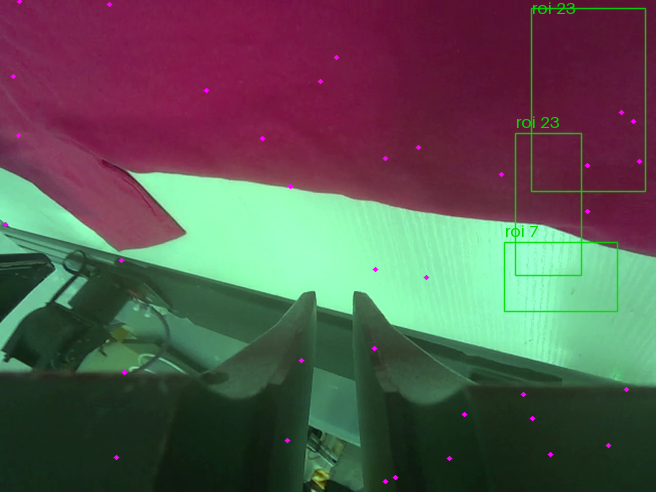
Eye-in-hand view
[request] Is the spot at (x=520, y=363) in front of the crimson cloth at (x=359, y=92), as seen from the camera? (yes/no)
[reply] No.
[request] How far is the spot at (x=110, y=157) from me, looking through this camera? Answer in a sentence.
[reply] The z-distance from the camera to the spot at (x=110, y=157) is 30.4 cm.
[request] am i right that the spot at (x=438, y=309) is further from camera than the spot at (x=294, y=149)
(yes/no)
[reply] Yes.
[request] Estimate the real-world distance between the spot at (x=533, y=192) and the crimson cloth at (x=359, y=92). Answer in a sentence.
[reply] As the crow flies, the spot at (x=533, y=192) to the crimson cloth at (x=359, y=92) is 8.2 cm.
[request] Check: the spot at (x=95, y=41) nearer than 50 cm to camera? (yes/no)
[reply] Yes.
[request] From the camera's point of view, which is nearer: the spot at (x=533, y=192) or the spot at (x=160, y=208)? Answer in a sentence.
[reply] Comparing the spot at (x=533, y=192) and the spot at (x=160, y=208), the smaller distance from the camera belongs to the spot at (x=533, y=192).
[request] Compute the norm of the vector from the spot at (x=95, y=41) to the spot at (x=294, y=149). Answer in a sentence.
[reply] The actual distance between the spot at (x=95, y=41) and the spot at (x=294, y=149) is close to 12.0 cm.
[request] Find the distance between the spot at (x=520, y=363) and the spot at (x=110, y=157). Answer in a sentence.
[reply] In the real scene, the spot at (x=520, y=363) and the spot at (x=110, y=157) are separated by 33.8 cm, point to point.
